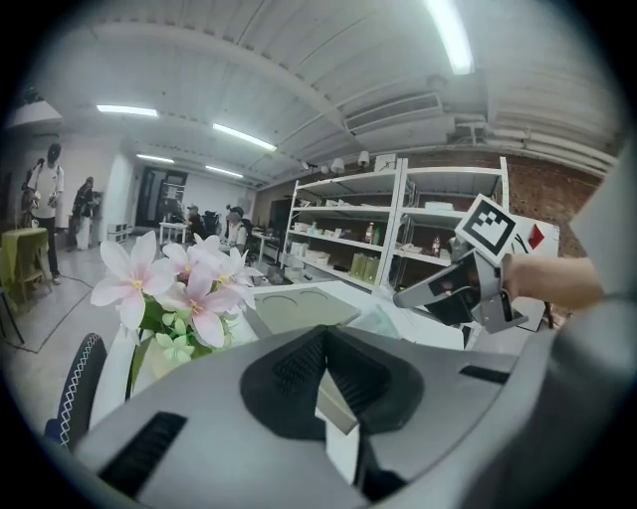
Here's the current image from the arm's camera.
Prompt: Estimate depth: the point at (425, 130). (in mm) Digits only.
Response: 1339

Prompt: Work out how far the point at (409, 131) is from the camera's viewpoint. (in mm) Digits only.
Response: 1461

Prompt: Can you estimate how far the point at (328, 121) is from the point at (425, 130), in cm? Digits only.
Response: 148.7

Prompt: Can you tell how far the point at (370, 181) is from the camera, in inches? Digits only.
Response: 70.6

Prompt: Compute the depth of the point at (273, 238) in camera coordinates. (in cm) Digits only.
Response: 384.8

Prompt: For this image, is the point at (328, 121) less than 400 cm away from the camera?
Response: yes

